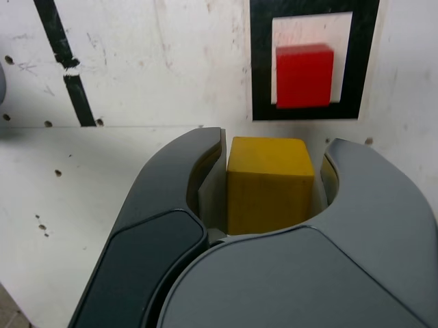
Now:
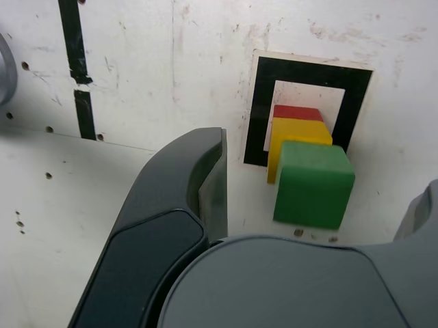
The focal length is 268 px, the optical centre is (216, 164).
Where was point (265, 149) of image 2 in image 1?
[272, 101]
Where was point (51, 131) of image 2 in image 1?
[50, 125]
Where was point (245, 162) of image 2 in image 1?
[254, 119]
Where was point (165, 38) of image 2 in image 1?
out of view
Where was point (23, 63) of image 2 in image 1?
[7, 58]
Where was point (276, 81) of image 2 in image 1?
[273, 20]
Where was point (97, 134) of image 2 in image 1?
[96, 119]
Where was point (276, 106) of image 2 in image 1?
[277, 49]
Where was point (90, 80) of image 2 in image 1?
[77, 62]
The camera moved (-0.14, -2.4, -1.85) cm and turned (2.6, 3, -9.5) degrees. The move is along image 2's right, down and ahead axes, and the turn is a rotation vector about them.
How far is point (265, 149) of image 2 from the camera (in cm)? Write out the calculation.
In image 1: (272, 101)
Lens distortion: small
Corrected for the turn = (272, 101) rotated by (-2.6, -3, 9.5) degrees = (266, 123)
Parallax in y = 123 - 149 = -26 px
Pixels from centre = 123 - 164 = -41 px
Depth = (focal length * move down - pixels from centre * move ahead) / parallax = (268 * (-2.4) - (-41) * (-1.85)) / (-26) = (-643.2 - 75.85) / (-26) = -719.05 / (-26) = 27.7 cm
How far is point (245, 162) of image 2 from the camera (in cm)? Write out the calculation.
In image 1: (254, 119)
Lens distortion: small
Corrected for the turn = (254, 119) rotated by (-2.6, -3, 9.5) degrees = (245, 137)
Parallax in y = 137 - 162 = -25 px
Pixels from centre = 137 - 164 = -27 px
Depth = (focal length * move down - pixels from centre * move ahead) / parallax = (268 * (-2.4) - (-27) * (-1.85)) / (-25) = (-643.2 - 49.95) / (-25) = -693.15 / (-25) = 27.7 cm
